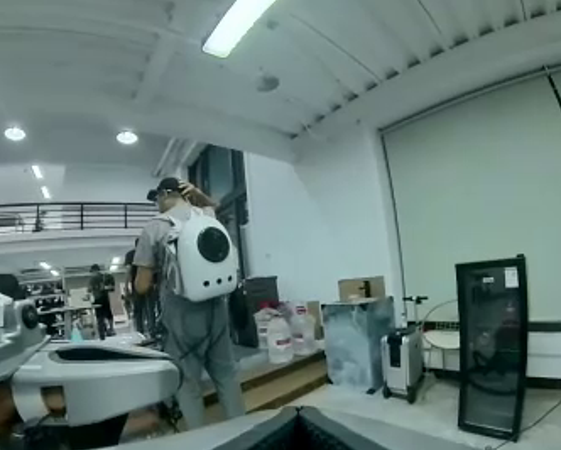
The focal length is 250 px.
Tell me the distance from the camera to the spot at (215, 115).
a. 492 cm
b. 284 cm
b
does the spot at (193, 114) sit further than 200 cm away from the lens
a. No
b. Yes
b
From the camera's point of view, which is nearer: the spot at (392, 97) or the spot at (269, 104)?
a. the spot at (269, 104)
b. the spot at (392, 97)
b
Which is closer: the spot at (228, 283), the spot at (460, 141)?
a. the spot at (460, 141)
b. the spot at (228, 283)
b
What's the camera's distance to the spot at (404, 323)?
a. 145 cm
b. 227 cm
b
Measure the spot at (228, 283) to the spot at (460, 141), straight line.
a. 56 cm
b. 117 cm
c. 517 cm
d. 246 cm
d
